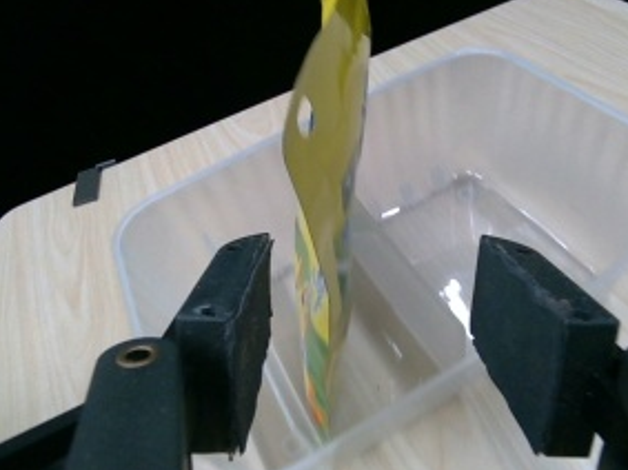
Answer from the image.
Judging by eye, the point at (105, 369) is 66 millimetres from the camera.
Judging by eye, the point at (442, 433) is 233 millimetres from the camera.
Judging by eye, the point at (456, 238) is 308 millimetres from the camera.
